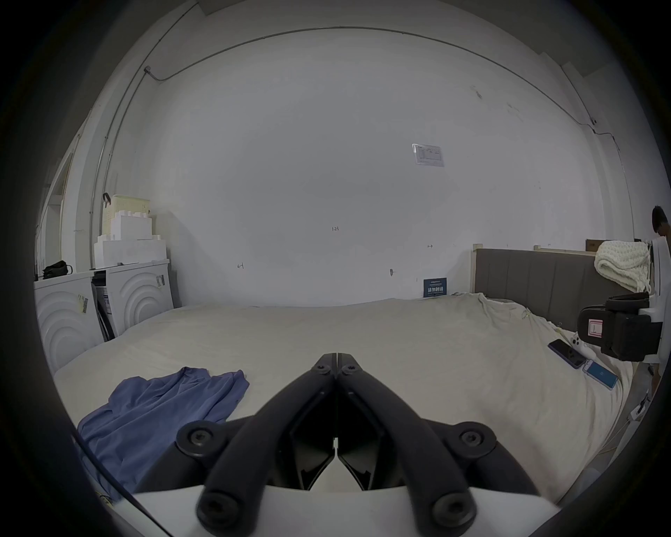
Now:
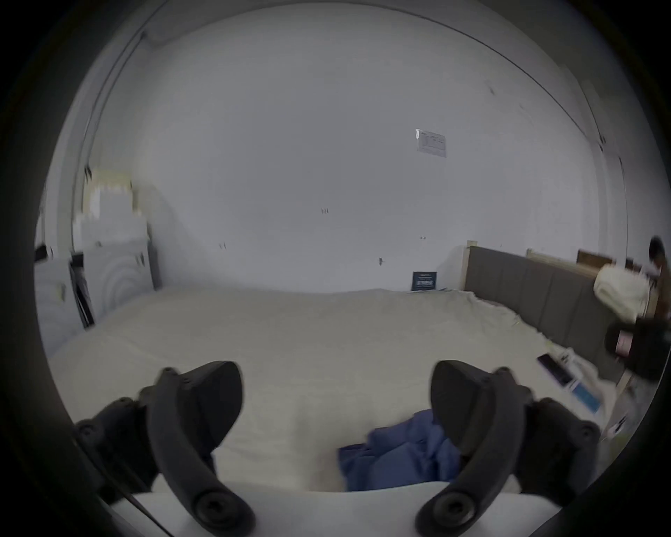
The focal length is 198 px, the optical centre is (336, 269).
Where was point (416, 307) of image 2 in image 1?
[428, 311]
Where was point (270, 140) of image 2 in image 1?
[279, 165]
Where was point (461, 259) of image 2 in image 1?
[469, 263]
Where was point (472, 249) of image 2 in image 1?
[478, 251]
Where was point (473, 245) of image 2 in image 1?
[479, 248]
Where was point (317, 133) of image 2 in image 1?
[322, 156]
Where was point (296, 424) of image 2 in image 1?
hidden
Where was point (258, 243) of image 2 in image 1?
[274, 262]
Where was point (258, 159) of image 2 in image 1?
[269, 184]
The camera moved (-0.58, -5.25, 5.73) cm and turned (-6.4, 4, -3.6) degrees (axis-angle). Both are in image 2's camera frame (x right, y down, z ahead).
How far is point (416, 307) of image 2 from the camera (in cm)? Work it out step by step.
Same point in image 1: (428, 311)
Lens distortion: too large to triangulate
Depth ≈ 91.0 cm
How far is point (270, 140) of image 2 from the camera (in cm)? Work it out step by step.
Same point in image 1: (279, 165)
Lens distortion: too large to triangulate
Depth ≈ 97.3 cm
